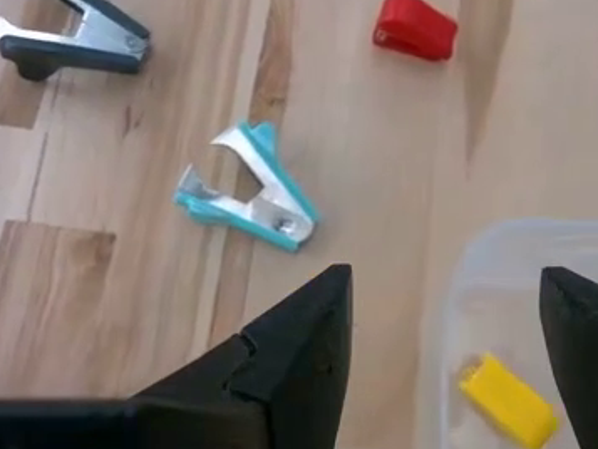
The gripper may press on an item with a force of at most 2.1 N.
Range to the yellow block located at (506, 401)? -> About 20.5 centimetres.
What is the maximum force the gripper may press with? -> The gripper may press with at most 2.1 N.
How far from the camera would you say the spot at (5, 362) is? -> About 23.5 centimetres.
i need the depth for the spot at (307, 412) -> About 7.5 centimetres.
Depth estimate for the spot at (464, 103), please. -> About 25.7 centimetres.
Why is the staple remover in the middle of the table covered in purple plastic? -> It isn't purple; its plastic parts are teal.
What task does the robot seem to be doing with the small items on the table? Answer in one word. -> Sorting
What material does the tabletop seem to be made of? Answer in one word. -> Wood
